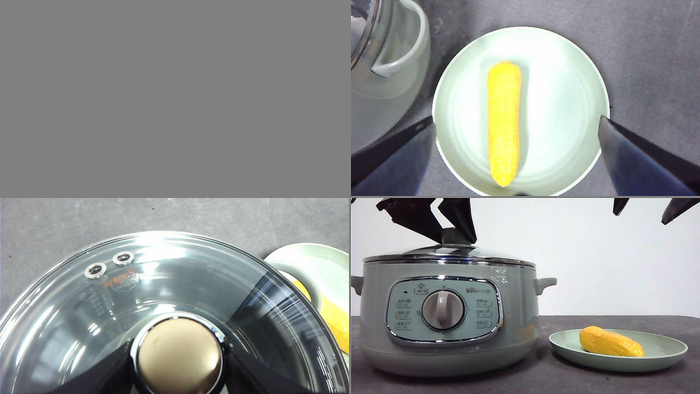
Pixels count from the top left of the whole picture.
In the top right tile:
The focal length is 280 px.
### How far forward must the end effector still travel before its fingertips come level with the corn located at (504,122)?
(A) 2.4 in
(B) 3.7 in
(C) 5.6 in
C

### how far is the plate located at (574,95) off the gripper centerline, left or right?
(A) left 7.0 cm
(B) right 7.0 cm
B

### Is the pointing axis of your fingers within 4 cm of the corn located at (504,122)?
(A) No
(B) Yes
A

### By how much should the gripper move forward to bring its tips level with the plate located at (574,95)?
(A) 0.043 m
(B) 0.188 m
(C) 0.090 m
B

